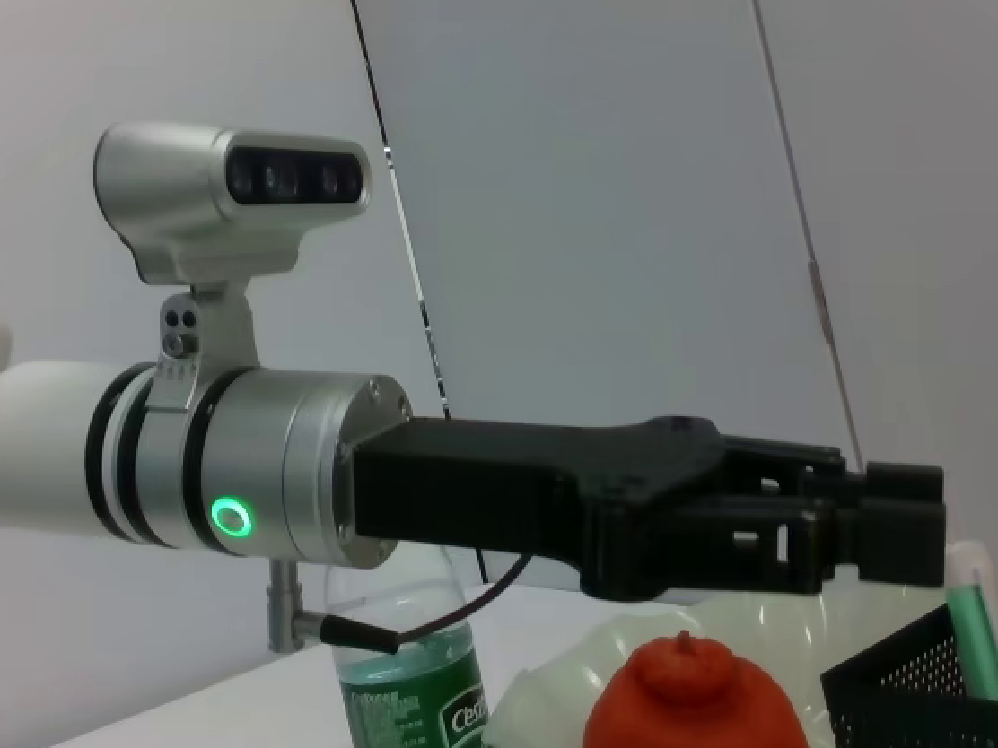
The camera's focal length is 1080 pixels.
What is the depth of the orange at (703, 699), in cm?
42.6
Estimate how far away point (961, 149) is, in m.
0.535
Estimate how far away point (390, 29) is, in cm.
93.2
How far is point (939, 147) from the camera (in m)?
0.544
